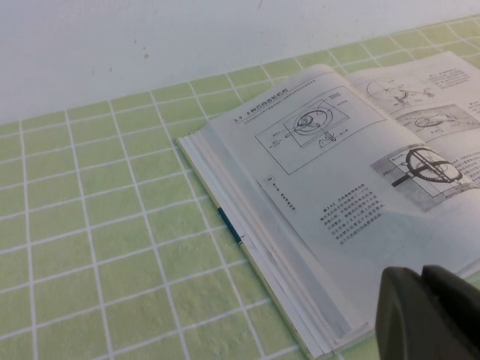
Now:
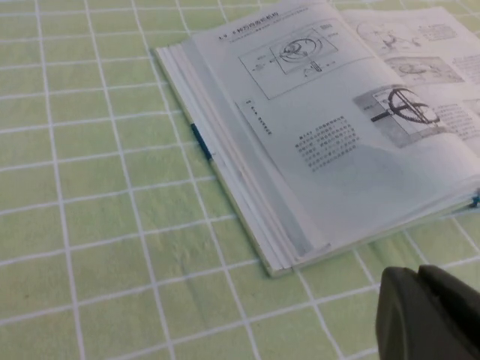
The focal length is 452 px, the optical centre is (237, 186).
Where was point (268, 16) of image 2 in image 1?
[278, 94]
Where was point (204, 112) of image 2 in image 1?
[228, 195]
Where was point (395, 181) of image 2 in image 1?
[425, 247]
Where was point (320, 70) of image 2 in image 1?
[334, 139]
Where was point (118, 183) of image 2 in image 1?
[154, 279]
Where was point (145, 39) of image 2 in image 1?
[167, 131]
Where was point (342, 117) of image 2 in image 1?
[362, 185]
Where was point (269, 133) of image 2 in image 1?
[293, 208]
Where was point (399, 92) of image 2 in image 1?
[416, 153]
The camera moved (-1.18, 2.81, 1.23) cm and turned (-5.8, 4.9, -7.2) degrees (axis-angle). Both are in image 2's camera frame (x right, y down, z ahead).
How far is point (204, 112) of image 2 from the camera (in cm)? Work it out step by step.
Match in image 1: (228, 195)
Lens distortion: small
Without the rotation = (228, 195) rotated by (5.8, -4.9, 7.2) degrees = (191, 146)
Disparity in y = 146 - 112 = 34 px
Pixels from centre = 146 - 186 = -40 px
Depth = (focal length * move down - pixels from centre * move ahead) / disparity = (452 * 2.81 - (-40) * 1.23) / 34 = (1270.12 - (-49.2)) / 34 = 1319.32 / 34 = 38.8 cm
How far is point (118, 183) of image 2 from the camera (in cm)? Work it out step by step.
Match in image 1: (154, 279)
Lens distortion: small
Without the rotation = (154, 279) rotated by (5.8, -4.9, 7.2) degrees = (107, 220)
Disparity in y = 220 - 183 = 37 px
Pixels from centre = 220 - 186 = 34 px
Depth = (focal length * move down - pixels from centre * move ahead) / disparity = (452 * 2.81 - 34 * 1.23) / 37 = (1270.12 - 41.82) / 37 = 1228.3 / 37 = 33.2 cm
